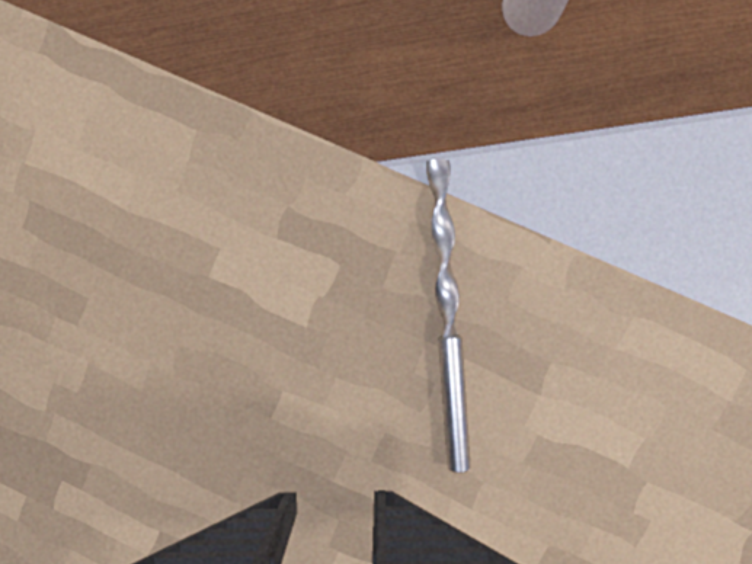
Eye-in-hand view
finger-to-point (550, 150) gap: 10.1 centimeters
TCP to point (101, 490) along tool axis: 1.6 centimeters
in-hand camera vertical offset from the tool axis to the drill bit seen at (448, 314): up 4.7 centimeters
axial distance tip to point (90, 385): 1.8 centimeters
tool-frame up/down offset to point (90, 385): up 2.5 centimeters
